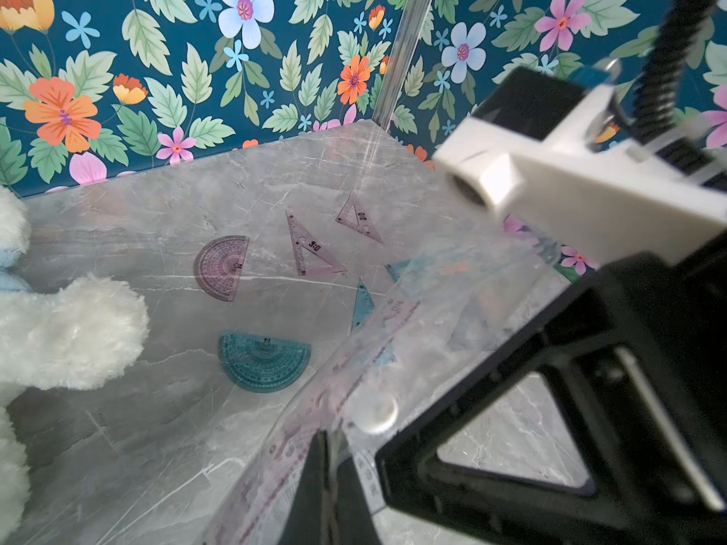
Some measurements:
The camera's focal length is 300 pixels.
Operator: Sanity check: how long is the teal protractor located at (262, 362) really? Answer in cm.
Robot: Looks like 8.9 cm.
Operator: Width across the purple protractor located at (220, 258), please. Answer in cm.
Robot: Something like 5.7 cm.
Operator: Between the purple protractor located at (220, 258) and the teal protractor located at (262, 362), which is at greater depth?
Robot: The purple protractor is the more distant one.
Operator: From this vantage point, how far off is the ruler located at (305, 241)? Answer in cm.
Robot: I'd estimate 44.2 cm.
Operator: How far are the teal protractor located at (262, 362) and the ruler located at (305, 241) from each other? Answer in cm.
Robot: Just about 18.0 cm.
